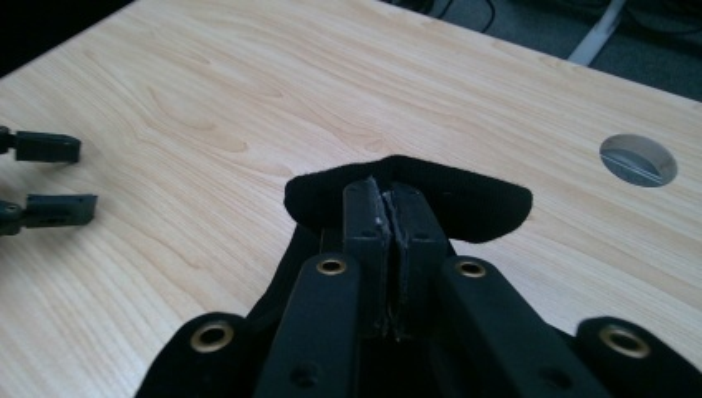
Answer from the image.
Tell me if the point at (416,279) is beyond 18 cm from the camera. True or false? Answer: False.
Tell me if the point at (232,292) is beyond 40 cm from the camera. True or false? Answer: False.
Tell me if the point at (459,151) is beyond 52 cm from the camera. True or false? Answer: False.
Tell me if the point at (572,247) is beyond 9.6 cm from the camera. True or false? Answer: True.
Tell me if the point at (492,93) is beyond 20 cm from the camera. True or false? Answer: True.
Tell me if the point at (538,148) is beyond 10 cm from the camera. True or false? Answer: True.
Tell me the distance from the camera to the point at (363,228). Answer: 8.0 cm.
